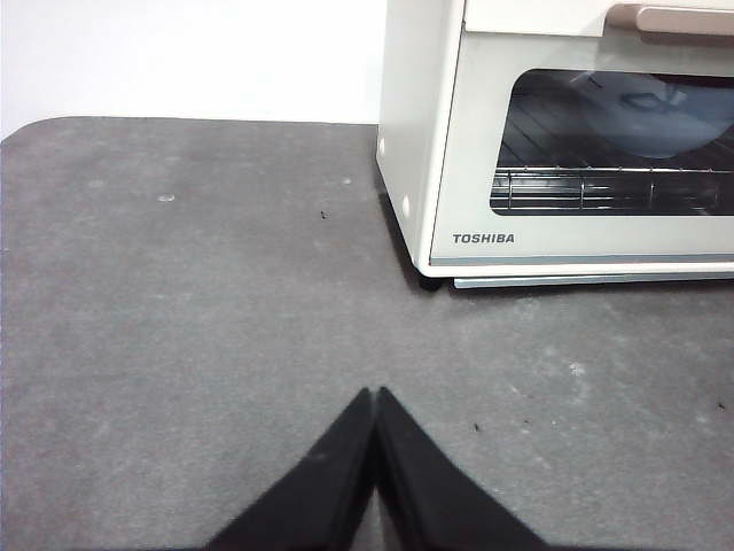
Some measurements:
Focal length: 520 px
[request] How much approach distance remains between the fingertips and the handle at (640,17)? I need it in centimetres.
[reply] 16.8cm.
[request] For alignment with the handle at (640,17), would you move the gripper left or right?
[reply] Right.
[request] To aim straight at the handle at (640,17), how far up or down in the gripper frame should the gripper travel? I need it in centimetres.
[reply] Up by 9.9cm.
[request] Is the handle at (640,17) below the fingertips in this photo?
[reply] No.
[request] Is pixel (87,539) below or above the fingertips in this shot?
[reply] Below.
